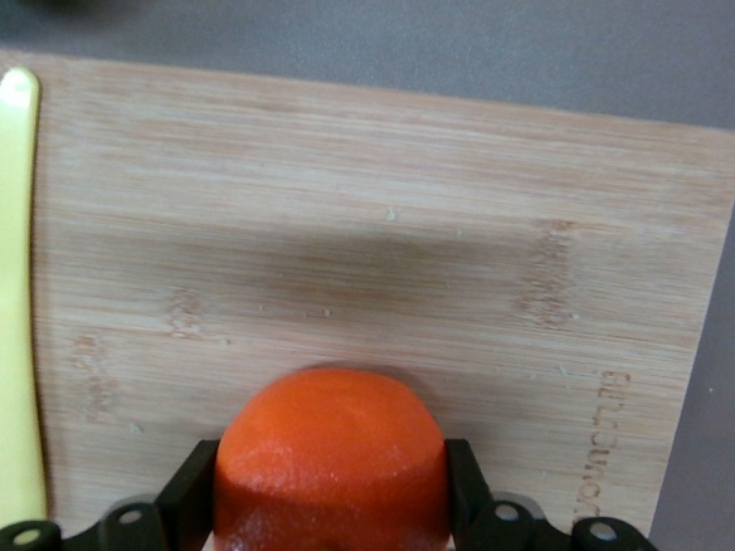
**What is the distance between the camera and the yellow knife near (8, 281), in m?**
0.164 m

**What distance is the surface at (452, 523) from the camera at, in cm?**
13.4 cm

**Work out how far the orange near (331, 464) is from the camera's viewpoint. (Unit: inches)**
4.8 in

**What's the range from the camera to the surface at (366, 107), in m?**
0.154 m

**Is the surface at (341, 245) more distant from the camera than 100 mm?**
Yep

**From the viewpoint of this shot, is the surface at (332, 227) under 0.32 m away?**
Yep

